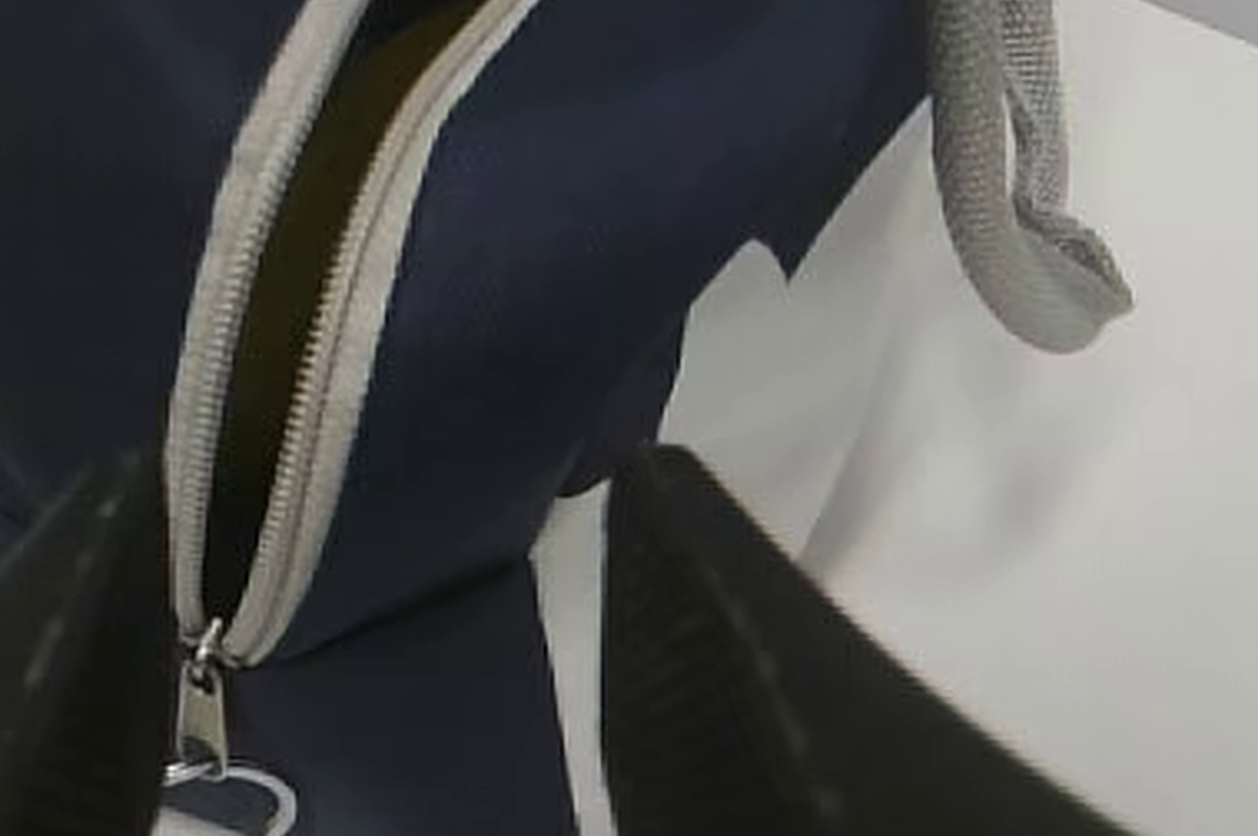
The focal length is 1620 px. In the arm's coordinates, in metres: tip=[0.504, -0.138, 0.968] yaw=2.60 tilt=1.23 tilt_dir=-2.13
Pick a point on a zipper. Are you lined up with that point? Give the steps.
Zipper: at (323, 409)
Going straight down, the gripper lands: below the picture
Offset right in the picture: about -0.004 m
Offset up in the picture: about 0.062 m
Picture right, in the arm's axes = (cos(yaw), sin(yaw)) = (cos(2.60), sin(2.60)) = (-0.857, 0.516)
Picture up, in the arm's axes = (-sin(yaw), cos(yaw)) = (-0.516, -0.857)
Move = offset right * picture right + offset up * picture up = -0.004 * (-0.857, 0.516) + 0.062 * (-0.516, -0.857) = (-0.029, -0.055) m
Target = tip + move = (0.504, -0.138) + (-0.029, -0.055) = (0.475, -0.193) m
Distance to move = sqrt((-0.029)^2 + (-0.055)^2) = 0.062 m
Lined up (within 0.02 m)? 0.062 >= 0.02, so no
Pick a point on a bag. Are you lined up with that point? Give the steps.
Bag: at (516, 144)
Going straight down, the gripper lands: below the picture
Offset right in the picture: about 0.019 m
Offset up in the picture: about 0.084 m
Picture right, in the arm's axes = (cos(yaw), sin(yaw)) = (cos(2.60), sin(2.60)) = (-0.857, 0.516)
Picture up, in the arm's axes = (-sin(yaw), cos(yaw)) = (-0.516, -0.857)
Move = offset right * picture right + offset up * picture up = 0.019 * (-0.857, 0.516) + 0.084 * (-0.516, -0.857) = (-0.060, -0.062) m
Target = tip + move = (0.504, -0.138) + (-0.060, -0.062) = (0.444, -0.200) m
Distance to move = sqrt((-0.060)^2 + (-0.062)^2) = 0.086 m
Lined up (within 0.02 m)? 0.086 >= 0.02, so no
